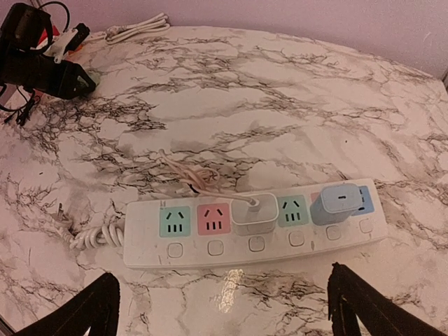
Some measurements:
If you widened the canvas to add room next to the white plug at 257,218 on the side away from the power strip at 180,232, which edge would you extend, right or left?
=> right
If I poke the left side of the power strip at 180,232, as seen in the image, does it move closer to the white plug at 257,218?
=> yes
